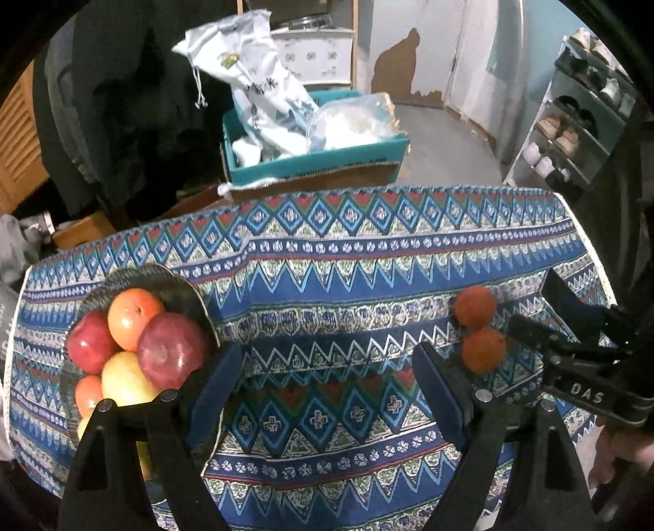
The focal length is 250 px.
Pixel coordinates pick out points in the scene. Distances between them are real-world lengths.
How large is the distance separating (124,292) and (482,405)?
0.284 meters

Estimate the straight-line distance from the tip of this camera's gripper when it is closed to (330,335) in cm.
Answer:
8.8

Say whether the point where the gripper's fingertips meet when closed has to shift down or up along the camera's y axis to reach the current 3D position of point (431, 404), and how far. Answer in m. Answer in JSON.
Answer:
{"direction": "down", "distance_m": 0.017}

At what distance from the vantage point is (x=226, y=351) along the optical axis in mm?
97

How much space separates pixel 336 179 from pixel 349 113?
14.0 centimetres

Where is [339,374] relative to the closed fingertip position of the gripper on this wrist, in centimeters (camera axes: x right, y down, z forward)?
(1.2, 4.9, 7.0)

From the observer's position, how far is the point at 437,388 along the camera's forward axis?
0.082m

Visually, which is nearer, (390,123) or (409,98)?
(390,123)

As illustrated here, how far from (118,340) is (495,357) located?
0.360 meters

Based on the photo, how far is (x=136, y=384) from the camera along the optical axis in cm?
15.2

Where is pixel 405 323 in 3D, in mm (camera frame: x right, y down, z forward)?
(80, 47, 237)

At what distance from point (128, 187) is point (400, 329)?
562mm

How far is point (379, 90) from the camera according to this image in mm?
1254

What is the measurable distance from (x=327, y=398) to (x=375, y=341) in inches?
2.73

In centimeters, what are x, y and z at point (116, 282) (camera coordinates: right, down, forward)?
(-23.8, 0.8, 21.3)

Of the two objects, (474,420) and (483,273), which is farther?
(483,273)

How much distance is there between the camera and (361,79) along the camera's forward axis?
806mm

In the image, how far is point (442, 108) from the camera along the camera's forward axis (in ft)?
4.531

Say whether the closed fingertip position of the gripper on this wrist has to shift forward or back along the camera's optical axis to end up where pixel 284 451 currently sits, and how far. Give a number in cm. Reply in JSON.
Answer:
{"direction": "forward", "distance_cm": 2.5}

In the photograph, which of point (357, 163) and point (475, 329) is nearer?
point (475, 329)

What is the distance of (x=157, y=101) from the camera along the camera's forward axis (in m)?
0.343

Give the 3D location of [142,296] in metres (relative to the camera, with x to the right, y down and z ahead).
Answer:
(-0.178, 0.021, 0.197)

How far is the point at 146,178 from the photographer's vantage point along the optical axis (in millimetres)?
423

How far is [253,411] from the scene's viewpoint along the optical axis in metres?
0.177

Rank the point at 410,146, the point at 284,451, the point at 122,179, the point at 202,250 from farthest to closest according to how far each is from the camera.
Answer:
the point at 410,146
the point at 122,179
the point at 202,250
the point at 284,451

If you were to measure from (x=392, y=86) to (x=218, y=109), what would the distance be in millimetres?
1356

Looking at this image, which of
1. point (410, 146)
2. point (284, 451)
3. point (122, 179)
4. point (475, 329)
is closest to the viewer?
point (284, 451)
